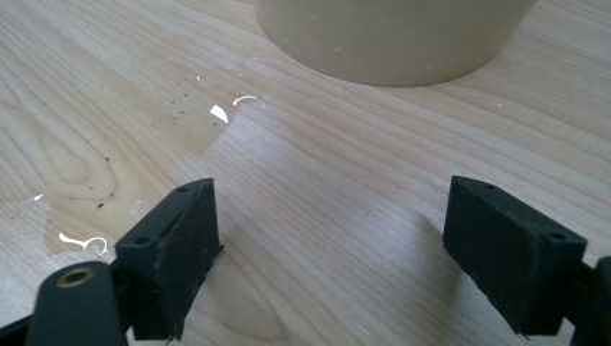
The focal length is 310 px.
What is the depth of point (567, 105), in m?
0.132
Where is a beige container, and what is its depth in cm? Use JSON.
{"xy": [378, 42], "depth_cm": 11.8}
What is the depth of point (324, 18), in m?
0.118
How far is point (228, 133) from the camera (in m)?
0.125
